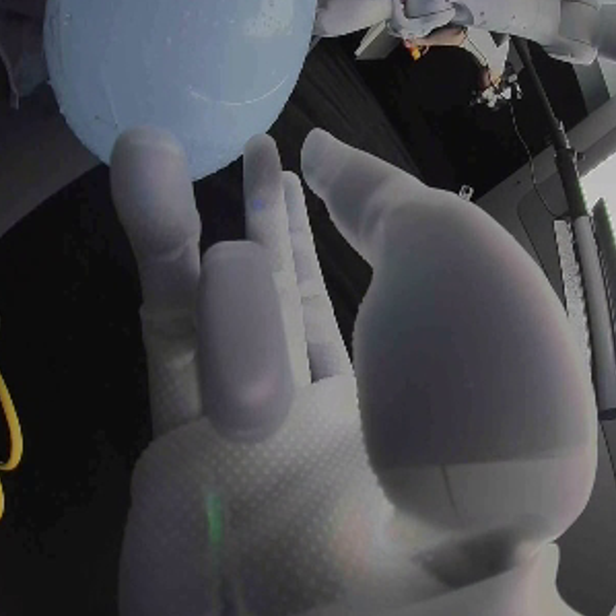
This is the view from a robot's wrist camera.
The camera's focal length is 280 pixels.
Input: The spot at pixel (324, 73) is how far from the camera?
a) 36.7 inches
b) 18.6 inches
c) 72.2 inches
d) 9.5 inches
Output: c)
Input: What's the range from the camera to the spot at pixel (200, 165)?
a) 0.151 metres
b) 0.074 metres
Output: a)
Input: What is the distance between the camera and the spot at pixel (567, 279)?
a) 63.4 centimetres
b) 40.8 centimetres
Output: b)
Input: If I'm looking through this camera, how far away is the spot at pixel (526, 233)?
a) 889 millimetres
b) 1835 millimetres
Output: b)
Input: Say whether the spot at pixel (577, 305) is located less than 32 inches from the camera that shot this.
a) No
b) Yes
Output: b)
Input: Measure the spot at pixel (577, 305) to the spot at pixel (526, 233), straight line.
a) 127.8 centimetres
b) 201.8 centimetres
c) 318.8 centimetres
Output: b)
